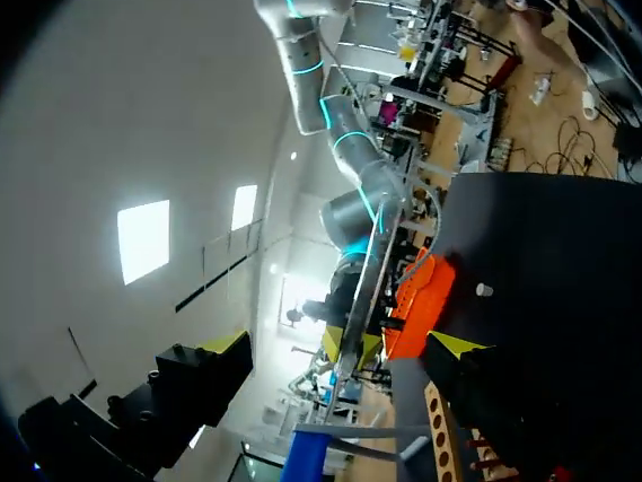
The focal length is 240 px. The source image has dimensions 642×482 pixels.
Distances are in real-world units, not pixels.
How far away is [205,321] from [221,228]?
126.5cm

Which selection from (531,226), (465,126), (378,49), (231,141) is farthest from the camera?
(378,49)

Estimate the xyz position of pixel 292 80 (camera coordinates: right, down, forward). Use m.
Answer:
(-0.078, -0.409, 0.511)

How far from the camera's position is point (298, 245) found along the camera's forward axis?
5.766 m

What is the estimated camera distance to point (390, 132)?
4.333 m

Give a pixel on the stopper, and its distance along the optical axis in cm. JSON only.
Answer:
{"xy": [483, 290], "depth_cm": 32.2}

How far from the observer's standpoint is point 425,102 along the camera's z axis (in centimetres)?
189.9

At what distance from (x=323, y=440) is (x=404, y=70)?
607.6 centimetres

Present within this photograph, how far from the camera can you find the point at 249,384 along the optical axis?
4553 millimetres

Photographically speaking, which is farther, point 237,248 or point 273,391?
point 273,391

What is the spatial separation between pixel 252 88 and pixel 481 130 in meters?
2.603

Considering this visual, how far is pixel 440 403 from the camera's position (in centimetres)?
23.3

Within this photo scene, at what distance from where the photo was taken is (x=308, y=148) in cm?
516.8

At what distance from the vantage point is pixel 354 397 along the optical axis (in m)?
4.290

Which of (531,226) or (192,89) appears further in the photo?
(192,89)

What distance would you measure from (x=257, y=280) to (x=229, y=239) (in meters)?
1.417

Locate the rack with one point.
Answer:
(443, 452)

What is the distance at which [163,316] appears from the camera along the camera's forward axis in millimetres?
1969

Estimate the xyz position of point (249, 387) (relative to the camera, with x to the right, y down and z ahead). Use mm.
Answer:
(-1645, 3254, 4473)
